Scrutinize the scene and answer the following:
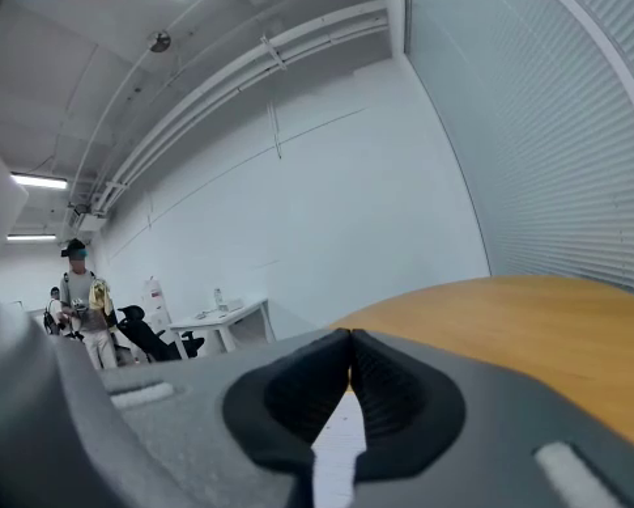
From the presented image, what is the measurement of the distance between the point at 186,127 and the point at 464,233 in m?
2.964

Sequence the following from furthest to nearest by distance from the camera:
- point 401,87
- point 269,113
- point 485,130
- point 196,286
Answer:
point 196,286 > point 269,113 > point 401,87 > point 485,130

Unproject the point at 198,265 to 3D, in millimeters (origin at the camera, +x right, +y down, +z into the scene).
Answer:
(-1450, 155, 2309)

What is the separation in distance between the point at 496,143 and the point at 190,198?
2.958 m

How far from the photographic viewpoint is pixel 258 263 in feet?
6.492

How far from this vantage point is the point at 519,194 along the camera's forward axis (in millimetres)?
532

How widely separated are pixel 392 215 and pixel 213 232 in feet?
6.260

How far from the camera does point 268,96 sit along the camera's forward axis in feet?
5.928

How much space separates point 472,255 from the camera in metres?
1.209

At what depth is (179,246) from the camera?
95.49 inches

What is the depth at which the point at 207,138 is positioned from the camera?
214.4cm

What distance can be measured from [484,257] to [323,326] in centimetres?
144.3

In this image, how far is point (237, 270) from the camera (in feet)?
6.838

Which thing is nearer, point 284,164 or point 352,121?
point 352,121

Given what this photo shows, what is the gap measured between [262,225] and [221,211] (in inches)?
22.84

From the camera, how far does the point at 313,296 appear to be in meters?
1.805

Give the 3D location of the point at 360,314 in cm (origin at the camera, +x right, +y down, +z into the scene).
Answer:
(18.0, 26.6, 83.0)

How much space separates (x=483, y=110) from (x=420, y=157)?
0.798m

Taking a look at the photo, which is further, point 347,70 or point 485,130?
point 347,70

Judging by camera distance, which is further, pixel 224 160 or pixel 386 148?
pixel 224 160

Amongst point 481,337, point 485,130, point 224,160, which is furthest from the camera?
point 224,160

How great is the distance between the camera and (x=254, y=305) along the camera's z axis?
6.035 feet

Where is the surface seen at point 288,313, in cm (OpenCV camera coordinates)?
(-28.4, 57.5, 191.7)
